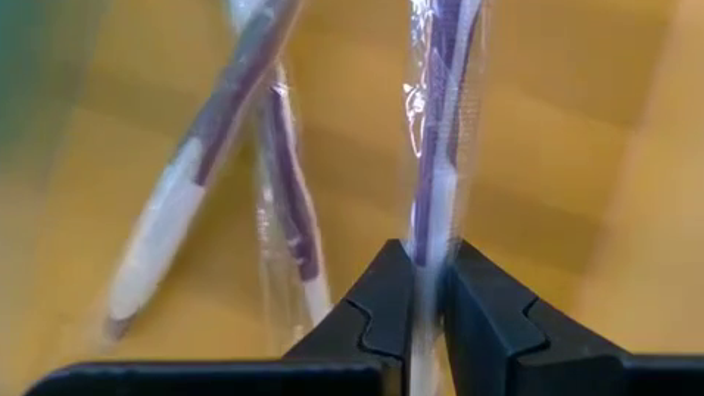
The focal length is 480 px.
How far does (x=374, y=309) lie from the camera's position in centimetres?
7.1

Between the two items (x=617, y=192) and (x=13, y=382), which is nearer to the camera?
(x=617, y=192)

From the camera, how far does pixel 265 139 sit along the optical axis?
132mm

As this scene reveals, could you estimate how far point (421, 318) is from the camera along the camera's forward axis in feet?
0.299

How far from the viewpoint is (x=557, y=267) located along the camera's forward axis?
5.06 inches

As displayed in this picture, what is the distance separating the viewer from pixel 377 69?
0.425 feet

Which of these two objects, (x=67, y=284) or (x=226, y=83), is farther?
(x=67, y=284)

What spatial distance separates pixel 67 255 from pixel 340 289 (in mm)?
88

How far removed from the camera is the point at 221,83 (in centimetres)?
13.2

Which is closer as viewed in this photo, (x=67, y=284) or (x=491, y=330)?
(x=491, y=330)

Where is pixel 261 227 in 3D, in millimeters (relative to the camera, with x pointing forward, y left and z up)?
(139, 26, -8)

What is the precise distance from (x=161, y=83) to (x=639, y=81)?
139mm

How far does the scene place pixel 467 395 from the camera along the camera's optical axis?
3.08 inches

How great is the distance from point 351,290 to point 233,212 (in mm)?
72

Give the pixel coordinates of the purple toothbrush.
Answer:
(442,84)

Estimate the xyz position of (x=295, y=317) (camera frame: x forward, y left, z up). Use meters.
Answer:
(0.140, 0.016, -0.034)

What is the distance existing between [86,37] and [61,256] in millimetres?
69

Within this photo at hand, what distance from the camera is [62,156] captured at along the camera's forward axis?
0.506 feet
